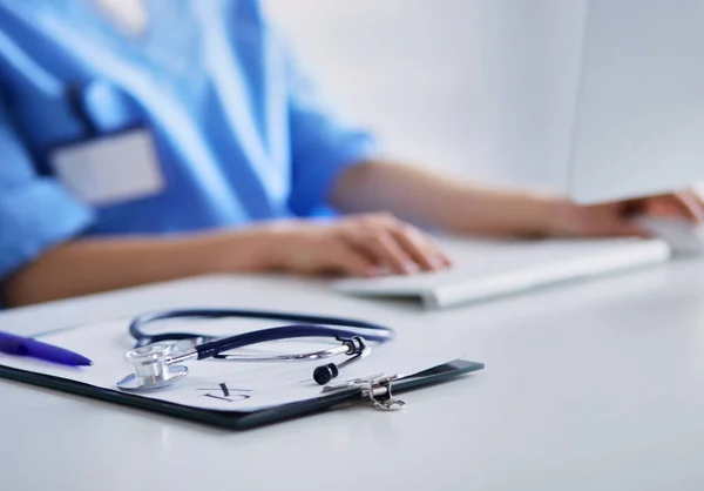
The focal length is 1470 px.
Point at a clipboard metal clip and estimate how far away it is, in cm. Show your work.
Position in the image: (373, 390)
Opposite edges: (325, 385), (405, 403)
Apparent span = sqrt((405 - 325)^2 + (403 - 385)^2) = 82 px
Actual span: about 5.1 cm
Distance from the camera = focal length * actual span / apparent span = 1470 * 5.1 / 82 = 91.4 cm
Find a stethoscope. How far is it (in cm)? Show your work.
Position in the image: (171, 368)
Opposite edges: (124, 356), (392, 333)
Apparent span = sqrt((392 - 124)^2 + (356 - 333)^2) = 269 px
Actual span: about 17.5 cm
Distance from the camera = focal length * actual span / apparent span = 1470 * 17.5 / 269 = 95.6 cm
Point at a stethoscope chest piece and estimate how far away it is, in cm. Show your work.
Position in the image: (151, 368)
Opposite edges: (117, 382), (187, 367)
Apparent span = sqrt((187 - 117)^2 + (382 - 367)^2) = 72 px
Actual span: about 4.5 cm
Distance from the camera = focal length * actual span / apparent span = 1470 * 4.5 / 72 = 91.9 cm
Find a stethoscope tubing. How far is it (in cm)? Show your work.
Position in the image: (256, 335)
Opposite edges: (129, 328), (392, 330)
Apparent span = sqrt((392 - 129)^2 + (330 - 328)^2) = 263 px
Actual span: about 17.3 cm
Distance from the camera = focal length * actual span / apparent span = 1470 * 17.3 / 263 = 96.7 cm
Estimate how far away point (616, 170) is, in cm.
124.0
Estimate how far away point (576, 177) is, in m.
1.224
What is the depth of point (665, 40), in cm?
120.6
